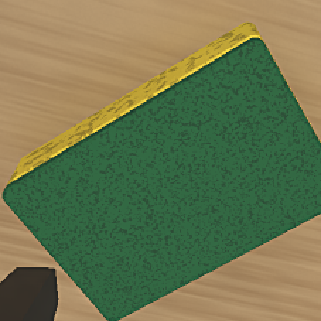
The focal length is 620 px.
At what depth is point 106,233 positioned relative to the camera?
21.6 centimetres

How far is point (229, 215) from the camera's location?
21.2 cm

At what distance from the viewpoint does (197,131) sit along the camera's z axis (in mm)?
199

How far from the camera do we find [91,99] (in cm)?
22.7

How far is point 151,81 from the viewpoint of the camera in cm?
21.8

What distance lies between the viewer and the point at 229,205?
0.210m

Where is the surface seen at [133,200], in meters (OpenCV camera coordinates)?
(-0.009, 0.013, 0.210)

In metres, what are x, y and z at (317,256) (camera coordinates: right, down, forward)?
(0.065, 0.040, 0.252)

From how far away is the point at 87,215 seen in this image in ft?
0.698

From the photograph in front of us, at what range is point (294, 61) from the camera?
219mm

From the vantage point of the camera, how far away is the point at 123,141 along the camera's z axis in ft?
0.660
